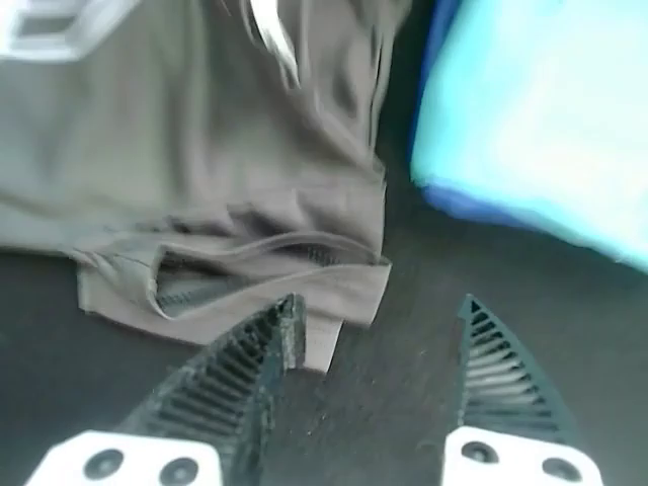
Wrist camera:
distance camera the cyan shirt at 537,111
It's 18.2 cm away.
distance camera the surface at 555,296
It's 23.8 cm away.
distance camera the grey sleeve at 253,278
It's 20.8 cm away.
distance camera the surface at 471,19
It's 18.8 cm away.
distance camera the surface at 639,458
It's 25.0 cm away.
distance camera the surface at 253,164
It's 21.5 cm away.
